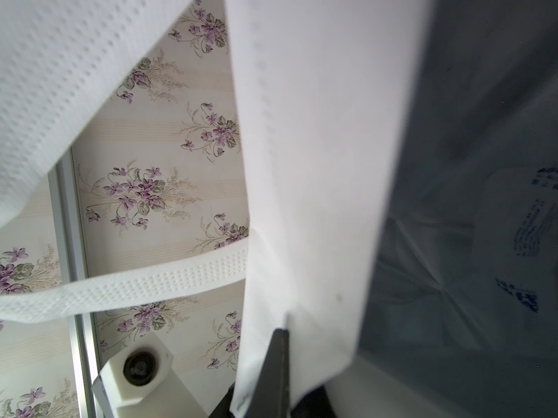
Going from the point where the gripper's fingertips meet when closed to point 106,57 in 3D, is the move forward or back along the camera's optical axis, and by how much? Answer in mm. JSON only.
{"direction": "back", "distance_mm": 28}

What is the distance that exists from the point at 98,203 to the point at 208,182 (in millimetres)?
199

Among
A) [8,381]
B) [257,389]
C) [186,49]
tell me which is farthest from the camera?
[186,49]

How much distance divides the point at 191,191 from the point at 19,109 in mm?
454

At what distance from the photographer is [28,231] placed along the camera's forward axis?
15.17 inches

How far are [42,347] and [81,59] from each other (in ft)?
1.711

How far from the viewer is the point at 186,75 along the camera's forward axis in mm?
506

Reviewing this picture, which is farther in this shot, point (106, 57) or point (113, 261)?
point (113, 261)

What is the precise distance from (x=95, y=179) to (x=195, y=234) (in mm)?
198

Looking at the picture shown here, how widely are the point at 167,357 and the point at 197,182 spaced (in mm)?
389

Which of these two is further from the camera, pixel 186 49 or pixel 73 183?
pixel 186 49

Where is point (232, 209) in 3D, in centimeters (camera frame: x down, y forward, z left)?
(0.2, 54.3, 10.7)

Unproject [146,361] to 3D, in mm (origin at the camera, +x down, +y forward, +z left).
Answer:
(95, 160, 89)

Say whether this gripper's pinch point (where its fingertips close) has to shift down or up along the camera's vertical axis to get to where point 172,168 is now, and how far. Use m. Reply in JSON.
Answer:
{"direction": "up", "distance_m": 0.129}

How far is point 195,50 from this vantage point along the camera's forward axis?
515 millimetres

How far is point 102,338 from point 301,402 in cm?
51.0

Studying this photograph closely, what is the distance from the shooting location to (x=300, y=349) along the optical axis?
0.267ft

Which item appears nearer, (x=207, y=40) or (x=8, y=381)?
(x=8, y=381)

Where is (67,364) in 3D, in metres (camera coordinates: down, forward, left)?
(0.243, 0.401, 0.353)

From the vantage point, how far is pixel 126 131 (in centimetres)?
45.5

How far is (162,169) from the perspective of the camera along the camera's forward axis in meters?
0.482

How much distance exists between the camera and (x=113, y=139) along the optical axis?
445 mm

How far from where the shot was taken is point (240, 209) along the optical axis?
0.551 m

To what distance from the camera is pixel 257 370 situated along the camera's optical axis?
0.124 metres

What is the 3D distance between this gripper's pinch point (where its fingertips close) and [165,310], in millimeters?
465

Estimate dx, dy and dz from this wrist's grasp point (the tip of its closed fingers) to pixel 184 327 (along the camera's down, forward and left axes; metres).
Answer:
(0.179, 0.394, 0.197)

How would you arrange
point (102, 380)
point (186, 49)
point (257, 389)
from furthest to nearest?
point (186, 49)
point (102, 380)
point (257, 389)
